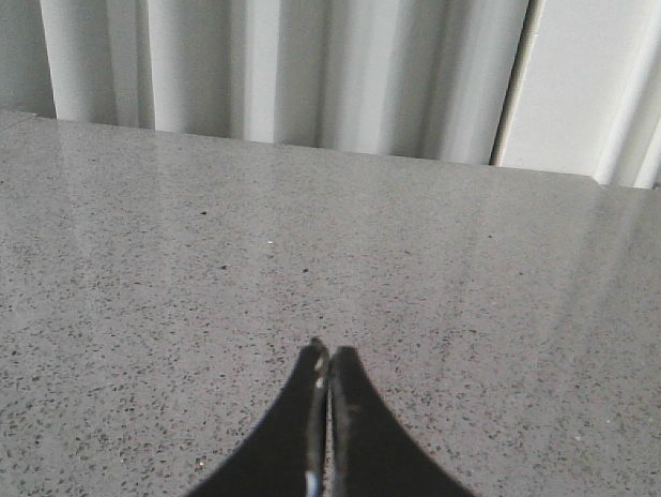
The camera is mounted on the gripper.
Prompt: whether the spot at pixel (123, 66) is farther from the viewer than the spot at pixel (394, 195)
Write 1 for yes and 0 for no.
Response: 1

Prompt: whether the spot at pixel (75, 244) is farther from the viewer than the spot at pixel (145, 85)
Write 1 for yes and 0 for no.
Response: 0

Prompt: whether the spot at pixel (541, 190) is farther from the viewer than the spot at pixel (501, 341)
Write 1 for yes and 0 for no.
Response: 1

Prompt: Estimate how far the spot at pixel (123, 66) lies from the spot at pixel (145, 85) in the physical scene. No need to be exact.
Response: 3 centimeters

